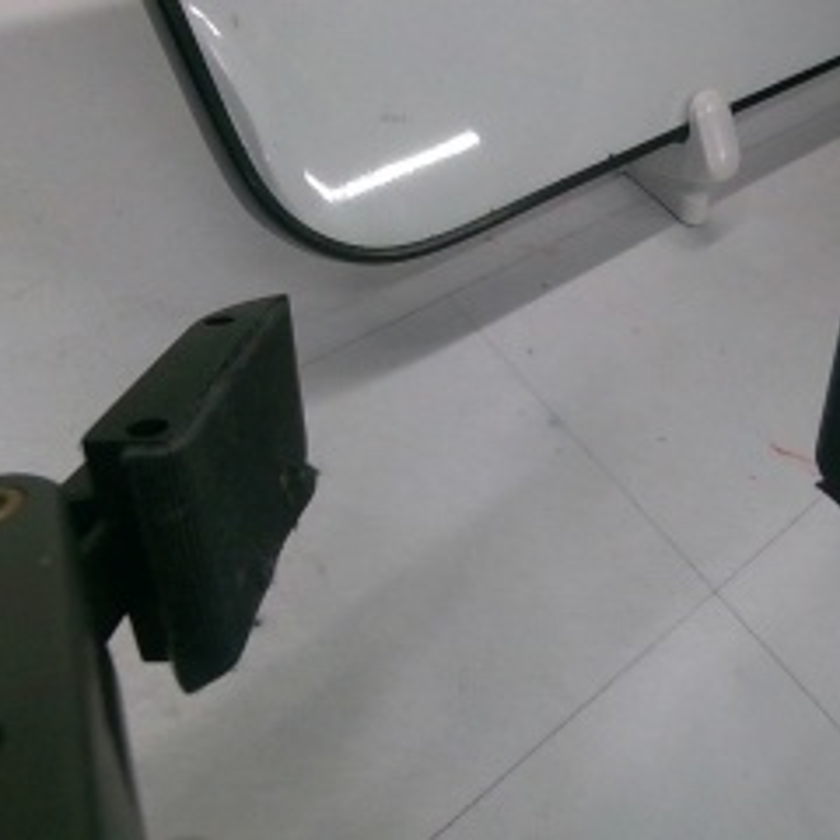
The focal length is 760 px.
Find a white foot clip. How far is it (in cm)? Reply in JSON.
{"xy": [680, 173], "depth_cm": 20.0}
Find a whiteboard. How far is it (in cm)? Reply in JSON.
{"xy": [411, 113], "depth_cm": 14.9}
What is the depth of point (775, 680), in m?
0.147
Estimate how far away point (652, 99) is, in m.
0.183
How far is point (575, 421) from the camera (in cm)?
17.2
